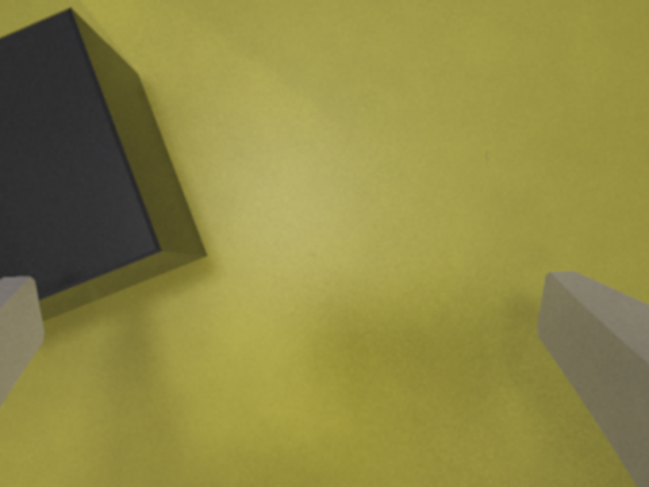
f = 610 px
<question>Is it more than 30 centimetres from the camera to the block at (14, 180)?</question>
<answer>No</answer>
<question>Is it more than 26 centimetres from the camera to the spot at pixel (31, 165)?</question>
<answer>No</answer>
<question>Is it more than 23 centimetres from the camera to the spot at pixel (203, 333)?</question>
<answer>No</answer>
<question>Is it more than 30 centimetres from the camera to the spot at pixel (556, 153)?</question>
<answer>No</answer>
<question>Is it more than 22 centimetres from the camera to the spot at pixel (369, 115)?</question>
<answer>No</answer>
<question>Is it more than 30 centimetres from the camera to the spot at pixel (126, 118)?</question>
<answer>No</answer>
